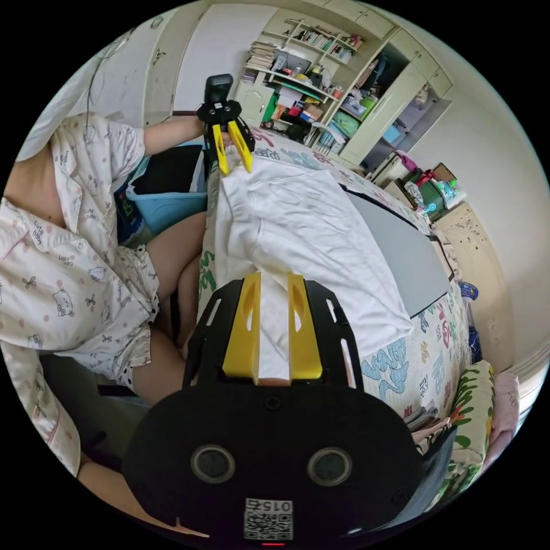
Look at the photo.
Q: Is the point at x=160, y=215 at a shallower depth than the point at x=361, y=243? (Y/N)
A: N.
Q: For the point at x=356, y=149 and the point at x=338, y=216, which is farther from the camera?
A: It's the point at x=356, y=149.
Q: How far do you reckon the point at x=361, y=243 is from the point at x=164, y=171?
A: Looks like 1.97 metres.
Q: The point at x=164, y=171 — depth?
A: Roughly 1.25 metres from the viewpoint.
